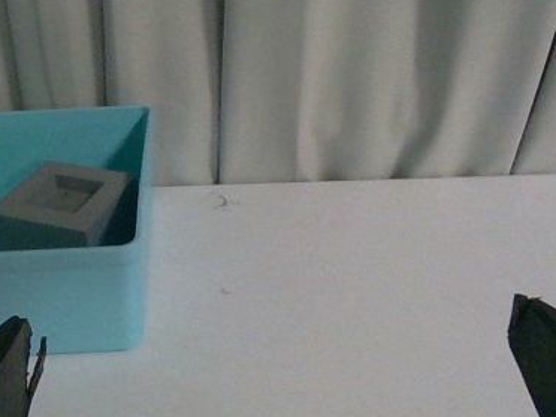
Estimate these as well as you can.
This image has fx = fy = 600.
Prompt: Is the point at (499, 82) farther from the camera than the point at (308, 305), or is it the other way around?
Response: The point at (499, 82) lies farther out.

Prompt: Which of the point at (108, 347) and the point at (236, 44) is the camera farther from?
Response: The point at (236, 44) is further away.

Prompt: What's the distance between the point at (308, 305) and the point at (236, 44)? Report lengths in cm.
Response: The distance is about 24 cm.

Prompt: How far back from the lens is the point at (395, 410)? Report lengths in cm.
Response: Around 41 cm.

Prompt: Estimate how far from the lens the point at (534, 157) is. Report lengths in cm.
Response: Somewhere near 67 cm.

